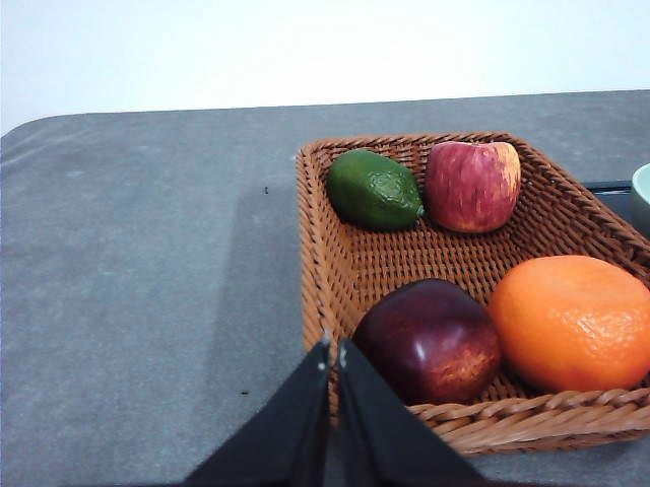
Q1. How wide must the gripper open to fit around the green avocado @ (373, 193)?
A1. 2.3 inches

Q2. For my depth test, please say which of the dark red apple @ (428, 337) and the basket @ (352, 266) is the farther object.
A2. The basket

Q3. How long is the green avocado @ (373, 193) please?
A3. 3.2 inches

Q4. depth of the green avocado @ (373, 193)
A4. 13.6 inches

